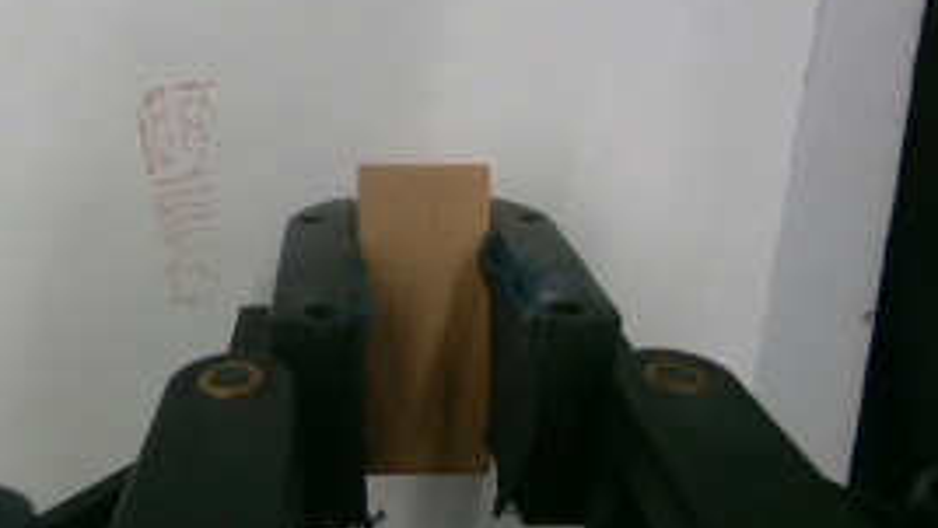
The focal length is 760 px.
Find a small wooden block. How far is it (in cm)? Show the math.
Pixel: (421, 201)
Opposite edges: (423, 166), (423, 473)
Size in the image = 473 - 166 = 307 px
Actual size: about 4.0 cm
Distance from the camera = focal length * actual size / size in the image = 760 * 4.0 / 307 = 9.9 cm
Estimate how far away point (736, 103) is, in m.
0.106
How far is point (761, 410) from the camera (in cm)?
7.1
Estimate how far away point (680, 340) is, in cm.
10.6
